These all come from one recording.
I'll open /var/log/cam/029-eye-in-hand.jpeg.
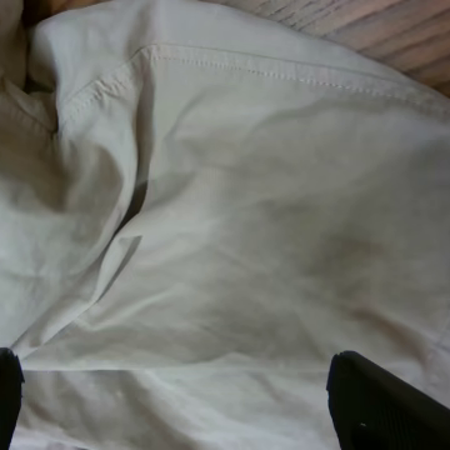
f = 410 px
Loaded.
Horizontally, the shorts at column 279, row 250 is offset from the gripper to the right.
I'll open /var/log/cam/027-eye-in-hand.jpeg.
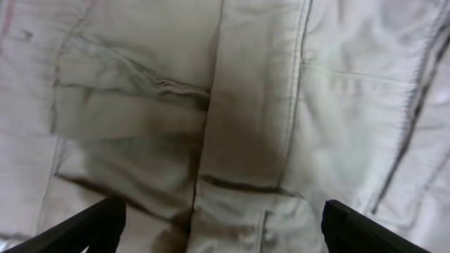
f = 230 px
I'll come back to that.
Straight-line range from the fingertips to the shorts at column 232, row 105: 2.1 inches.
